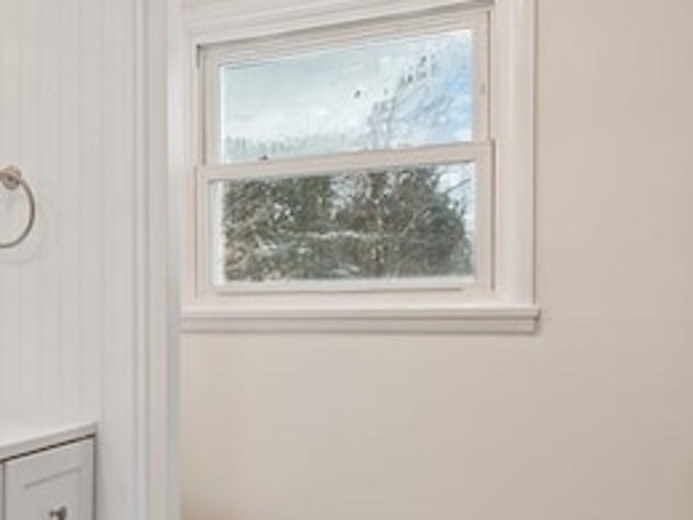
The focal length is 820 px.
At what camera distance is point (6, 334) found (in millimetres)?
1714

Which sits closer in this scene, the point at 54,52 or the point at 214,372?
the point at 54,52

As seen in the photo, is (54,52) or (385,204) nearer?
(54,52)

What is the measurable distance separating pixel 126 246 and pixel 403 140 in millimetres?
1292

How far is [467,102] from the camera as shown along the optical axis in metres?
2.71

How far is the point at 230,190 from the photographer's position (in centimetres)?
285

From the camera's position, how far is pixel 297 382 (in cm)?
265

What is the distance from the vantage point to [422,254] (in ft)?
8.86

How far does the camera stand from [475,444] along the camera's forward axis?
2.54 metres

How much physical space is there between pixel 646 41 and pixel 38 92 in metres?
1.66

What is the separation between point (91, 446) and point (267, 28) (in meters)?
1.67

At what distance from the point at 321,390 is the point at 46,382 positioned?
1110 millimetres

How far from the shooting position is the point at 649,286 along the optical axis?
2.48m

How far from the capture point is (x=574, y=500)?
248 cm

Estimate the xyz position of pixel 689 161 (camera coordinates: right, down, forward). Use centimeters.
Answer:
(86, -25, 247)

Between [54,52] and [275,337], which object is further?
[275,337]

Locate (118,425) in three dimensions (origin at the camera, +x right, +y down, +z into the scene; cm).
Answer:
(-47, 35, 163)

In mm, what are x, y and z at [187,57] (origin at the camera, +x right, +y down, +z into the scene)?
(-561, -703, 2854)

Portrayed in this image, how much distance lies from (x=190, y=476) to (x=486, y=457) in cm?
95

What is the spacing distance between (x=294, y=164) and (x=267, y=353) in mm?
635

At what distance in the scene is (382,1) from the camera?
8.86 feet
